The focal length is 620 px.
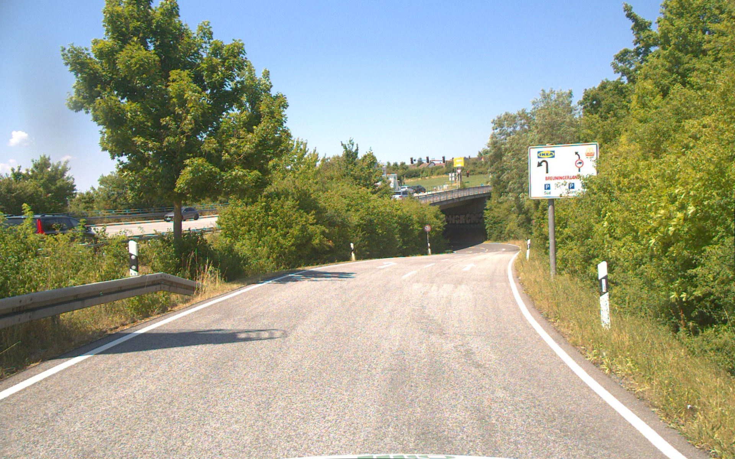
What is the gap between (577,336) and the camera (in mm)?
8310

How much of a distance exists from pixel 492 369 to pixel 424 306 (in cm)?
499

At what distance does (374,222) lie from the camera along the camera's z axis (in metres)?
37.9

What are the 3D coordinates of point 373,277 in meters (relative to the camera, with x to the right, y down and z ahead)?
(0.01, 1.42, 17.84)

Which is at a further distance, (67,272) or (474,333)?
(67,272)

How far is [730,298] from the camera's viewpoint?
24.5 feet

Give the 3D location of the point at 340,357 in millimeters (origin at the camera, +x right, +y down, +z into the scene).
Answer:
(-378, 1444, 7086)

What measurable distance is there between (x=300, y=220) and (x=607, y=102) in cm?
1378

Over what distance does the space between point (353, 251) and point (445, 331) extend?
21.5 meters

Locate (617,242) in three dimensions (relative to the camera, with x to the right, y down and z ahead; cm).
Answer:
(495, 32, 1253)

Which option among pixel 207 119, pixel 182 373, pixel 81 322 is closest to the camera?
pixel 182 373

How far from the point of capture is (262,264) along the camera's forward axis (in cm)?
2253

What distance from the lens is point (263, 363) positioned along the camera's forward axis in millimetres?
6757

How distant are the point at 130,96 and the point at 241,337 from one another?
36.3 ft

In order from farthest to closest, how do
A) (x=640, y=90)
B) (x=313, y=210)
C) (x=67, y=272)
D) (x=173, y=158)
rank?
(x=313, y=210)
(x=640, y=90)
(x=173, y=158)
(x=67, y=272)

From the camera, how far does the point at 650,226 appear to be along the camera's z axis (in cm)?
871

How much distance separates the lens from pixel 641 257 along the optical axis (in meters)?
10.5

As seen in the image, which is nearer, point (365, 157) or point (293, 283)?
point (293, 283)

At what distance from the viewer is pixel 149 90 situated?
15920 mm

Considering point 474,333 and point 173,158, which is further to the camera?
point 173,158

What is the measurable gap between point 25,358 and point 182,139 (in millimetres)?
8534

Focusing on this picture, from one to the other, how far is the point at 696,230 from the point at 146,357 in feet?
22.9

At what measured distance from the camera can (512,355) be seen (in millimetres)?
7412
